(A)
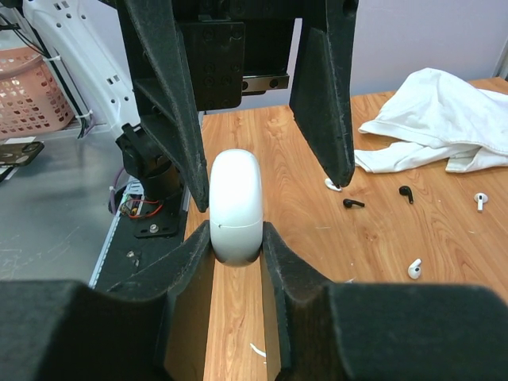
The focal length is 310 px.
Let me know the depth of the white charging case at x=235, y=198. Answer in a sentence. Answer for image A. The depth is 11.1 centimeters.
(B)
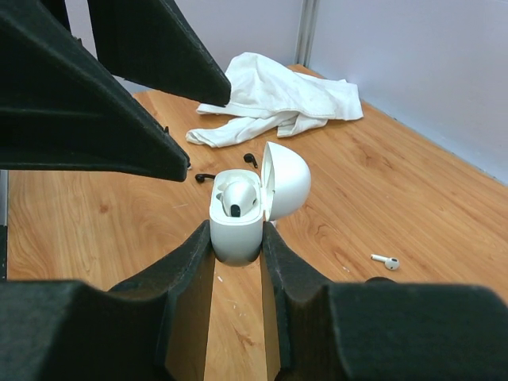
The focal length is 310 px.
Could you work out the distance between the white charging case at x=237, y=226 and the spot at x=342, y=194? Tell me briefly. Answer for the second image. Approximately 39.4 centimeters.
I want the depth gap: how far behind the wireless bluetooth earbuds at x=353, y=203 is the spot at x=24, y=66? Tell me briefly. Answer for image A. Roughly 19.9 centimeters.
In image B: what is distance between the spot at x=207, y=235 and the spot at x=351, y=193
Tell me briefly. roughly 39.4 centimeters
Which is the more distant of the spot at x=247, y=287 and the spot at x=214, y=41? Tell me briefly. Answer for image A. The spot at x=247, y=287, by depth.
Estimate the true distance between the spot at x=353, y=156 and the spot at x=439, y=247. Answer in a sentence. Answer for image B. It comes to 21.3 centimeters.
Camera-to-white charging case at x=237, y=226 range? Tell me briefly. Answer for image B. 10.8 centimeters.
